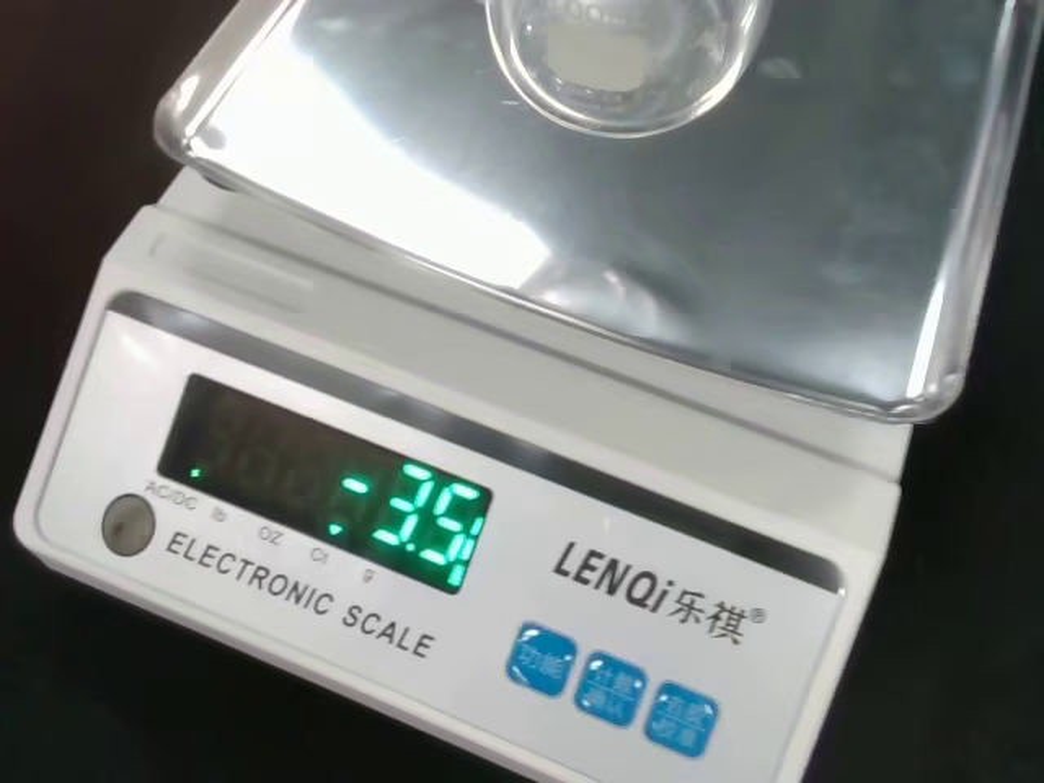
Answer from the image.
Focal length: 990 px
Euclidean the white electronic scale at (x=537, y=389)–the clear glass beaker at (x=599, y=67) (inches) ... 3.3
